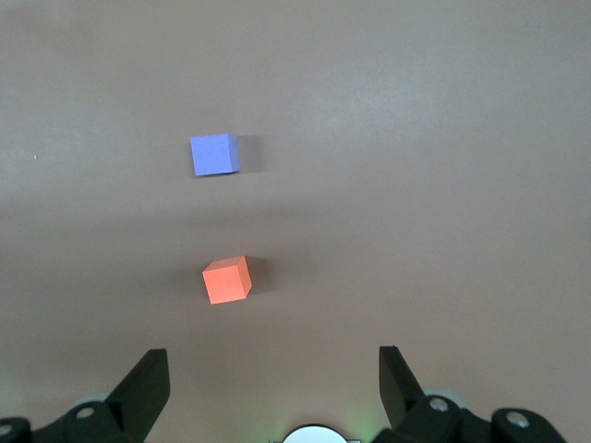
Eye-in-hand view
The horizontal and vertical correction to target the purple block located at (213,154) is 117 mm left and 120 mm up.
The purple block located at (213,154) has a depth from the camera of 559 mm.
